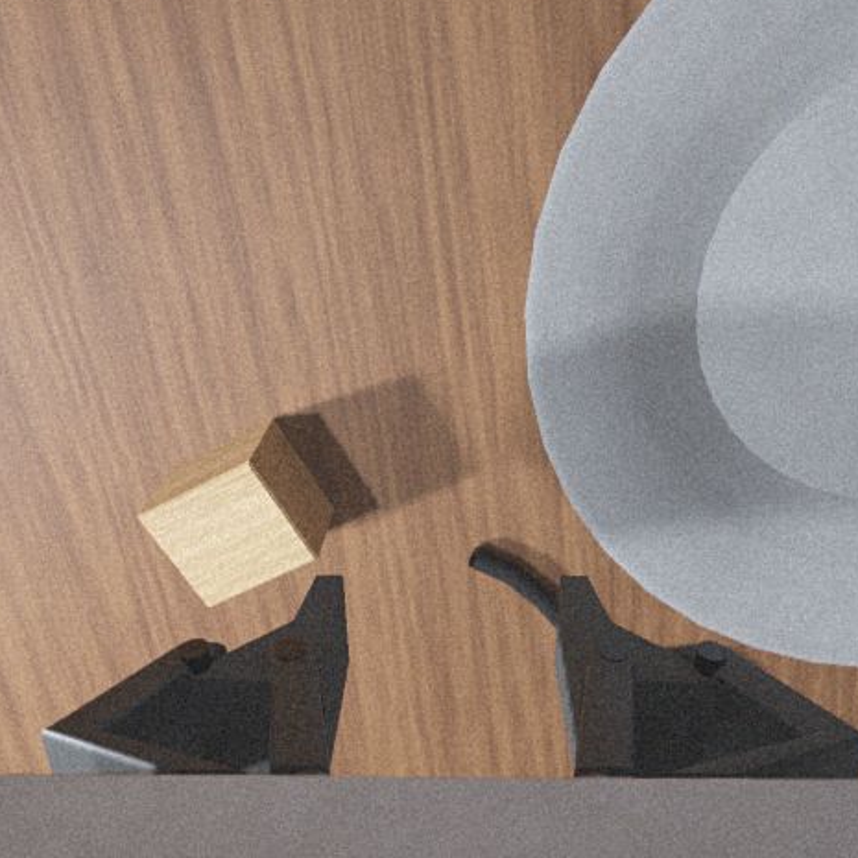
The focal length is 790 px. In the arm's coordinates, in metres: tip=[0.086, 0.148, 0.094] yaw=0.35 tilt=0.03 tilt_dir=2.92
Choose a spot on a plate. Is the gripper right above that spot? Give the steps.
Plate: pixel (801, 312)
Going straight down, the gripper lands at: (459, 437)
Offset right in the image ≈ 0.085 m
Offset up in the image ≈ 0.038 m
Image right, in the arm's axes = (cos(yaw), sin(yaw)) = (cos(0.35), sin(0.35)) = (0.939, 0.343)
Image up, in the arm's axes = (-sin(yaw), cos(yaw)) = (-0.343, 0.939)
Move = offset right × image right + offset up × image up = 0.085 × (0.939, 0.343) + 0.038 × (-0.343, 0.939) = (0.067, 0.065) m
Goal = tip + move = (0.086, 0.148) + (0.067, 0.065) = (0.153, 0.213) m
Length of the move = √(0.067² + 0.065²) = 0.093 m
Lined up (within 0.02 m)? 0.093 ≥ 0.02, so no
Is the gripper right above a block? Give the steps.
Block: pixel (238, 513)
Going straight down, the gripper lands at: (459, 437)
Offset right in the image ≈ -0.057 m
Offset up in the image ≈ -0.010 m
Image right, in the arm's axes = (cos(yaw), sin(yaw)) = (cos(0.35), sin(0.35)) = (0.939, 0.343)
Image up, in the arm's axes = (-sin(yaw), cos(yaw)) = (-0.343, 0.939)
Move = offset right × image right + offset up × image up = -0.057 × (0.939, 0.343) + (-0.010) × (-0.343, 0.939) = (-0.050, -0.029) m
Goal = tip + move = (0.086, 0.148) + (-0.050, -0.029) = (0.036, 0.119) m
Length of the move = √((-0.050)² + (-0.029)²) = 0.058 m
Lined up (within 0.02 m)? 0.058 ≥ 0.02, so no
